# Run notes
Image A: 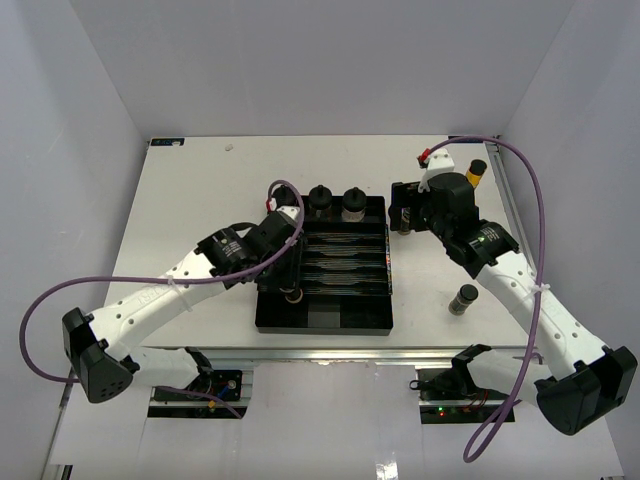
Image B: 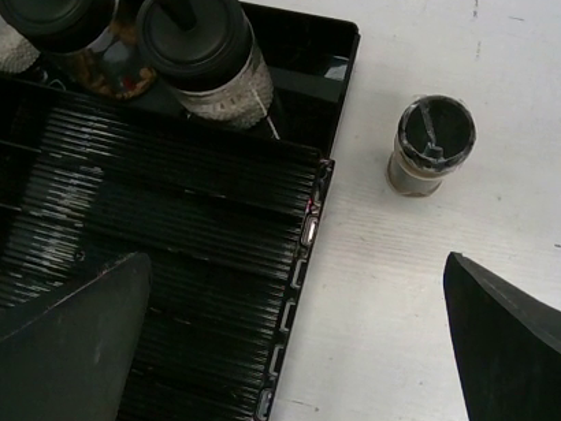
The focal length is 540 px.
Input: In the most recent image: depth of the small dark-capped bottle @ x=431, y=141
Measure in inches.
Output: 11.0 in
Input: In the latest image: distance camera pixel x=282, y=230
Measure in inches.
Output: 14.9 in
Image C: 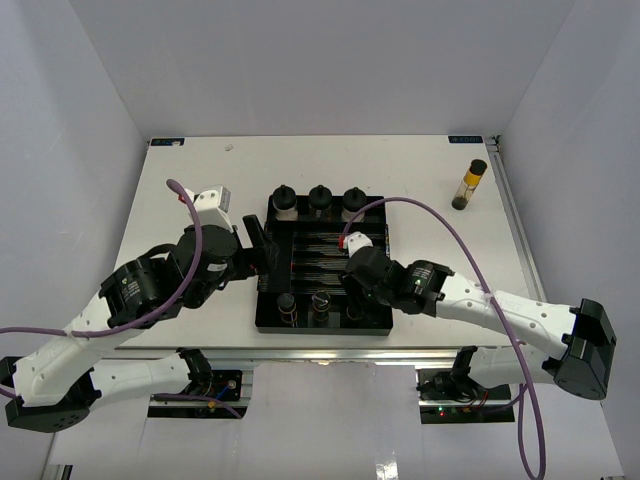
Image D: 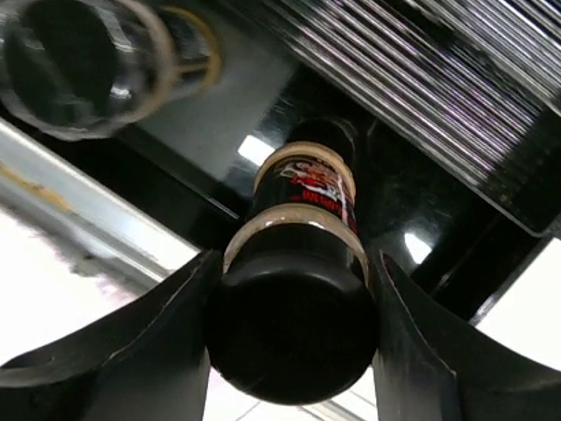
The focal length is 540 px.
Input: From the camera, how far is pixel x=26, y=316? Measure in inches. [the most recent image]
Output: 11.8 in
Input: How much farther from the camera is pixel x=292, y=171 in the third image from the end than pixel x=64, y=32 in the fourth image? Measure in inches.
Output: 9.5 in
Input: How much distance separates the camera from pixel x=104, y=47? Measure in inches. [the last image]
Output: 5.6 in
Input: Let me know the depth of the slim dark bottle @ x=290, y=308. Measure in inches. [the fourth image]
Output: 4.7 in
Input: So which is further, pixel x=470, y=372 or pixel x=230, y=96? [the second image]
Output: pixel x=230, y=96
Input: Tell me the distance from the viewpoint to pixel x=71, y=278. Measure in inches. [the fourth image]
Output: 11.3 in
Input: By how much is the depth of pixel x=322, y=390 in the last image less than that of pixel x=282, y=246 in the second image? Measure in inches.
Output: 10.0 in
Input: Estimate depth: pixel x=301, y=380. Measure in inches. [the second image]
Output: 14.5 in
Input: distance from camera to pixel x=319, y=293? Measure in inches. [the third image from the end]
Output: 14.8 in
